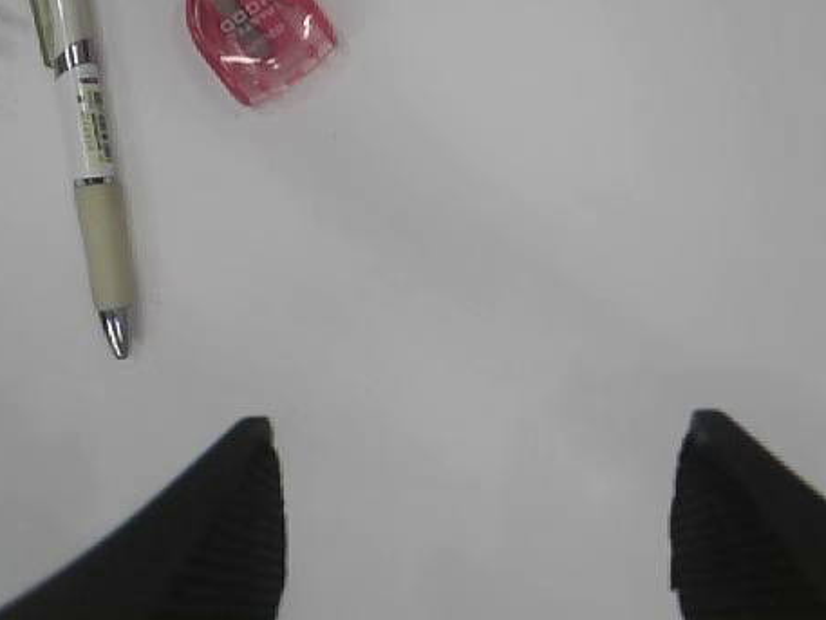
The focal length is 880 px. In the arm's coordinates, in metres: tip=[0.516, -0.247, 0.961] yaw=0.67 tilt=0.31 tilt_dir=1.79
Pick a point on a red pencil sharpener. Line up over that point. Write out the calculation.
Red pencil sharpener: pixel (261, 33)
Going straight down, the gripper lands at: (392, 254)
Gap right in the image ~ -0.039 m
Gap up in the image ~ 0.069 m
Image right, in the arm's axes = (cos(yaw), sin(yaw)) = (cos(0.67), sin(0.67)) = (0.784, 0.621)
Image up, in the arm's axes = (-sin(yaw), cos(yaw)) = (-0.621, 0.784)
Move = gap right * image right + gap up * image up = -0.039 * (0.784, 0.621) + 0.069 * (-0.621, 0.784) = (-0.073, 0.030) m
Target = tip + move = (0.516, -0.247) + (-0.073, 0.030) = (0.443, -0.217) m
Distance to move = sqrt((-0.073)**2 + 0.030**2) = 0.079 m
Already lined up (within 0.02 m)? 0.079 >= 0.02, so no
